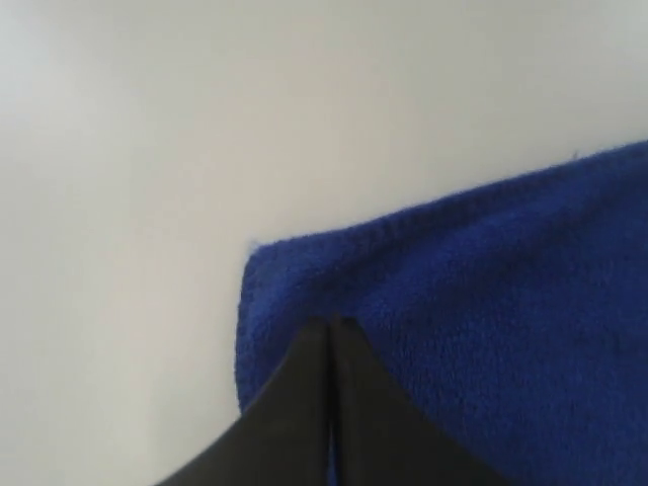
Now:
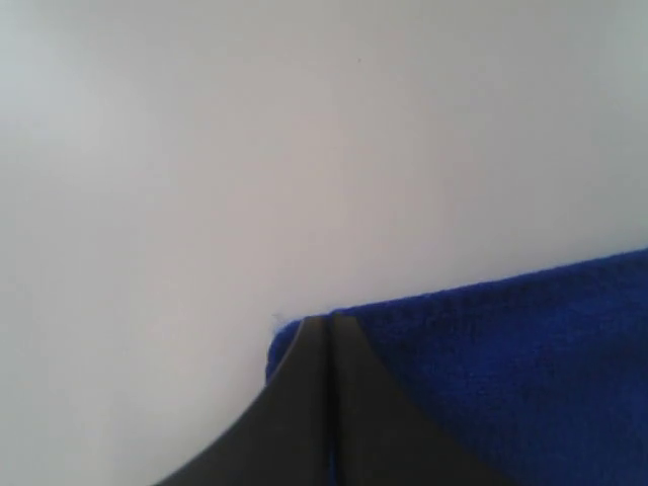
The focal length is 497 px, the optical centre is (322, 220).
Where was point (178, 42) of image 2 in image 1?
out of view
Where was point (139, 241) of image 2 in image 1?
[113, 168]
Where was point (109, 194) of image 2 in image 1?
[86, 129]
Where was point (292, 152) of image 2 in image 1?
[246, 92]
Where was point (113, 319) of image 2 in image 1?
[93, 234]
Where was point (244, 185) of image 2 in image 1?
[205, 121]
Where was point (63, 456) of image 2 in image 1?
[52, 346]
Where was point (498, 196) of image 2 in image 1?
[421, 128]
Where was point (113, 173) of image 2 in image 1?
[89, 111]
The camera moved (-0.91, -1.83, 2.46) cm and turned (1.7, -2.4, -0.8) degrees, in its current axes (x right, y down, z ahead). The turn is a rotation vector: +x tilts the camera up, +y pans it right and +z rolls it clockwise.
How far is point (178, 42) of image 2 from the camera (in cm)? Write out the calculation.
Match in image 1: out of view, so can't triangulate
Depth ≈ 15.2 cm
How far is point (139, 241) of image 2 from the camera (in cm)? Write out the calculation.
Match in image 1: (113, 168)
Lens distortion: small
Corrected for the turn = (113, 168) rotated by (-1.7, 2.4, 0.8) degrees = (138, 181)
Disparity in y = 181 - 241 = -60 px
Pixels from centre = 181 - 220 = -39 px
Depth = (focal length × move down - pixels from centre × move ahead) / disparity = (497 × (-1.83) - (-39) × 2.46) / (-60) = (-909.51 - (-95.94)) / (-60) = -813.57 / (-60) = 13.6 cm
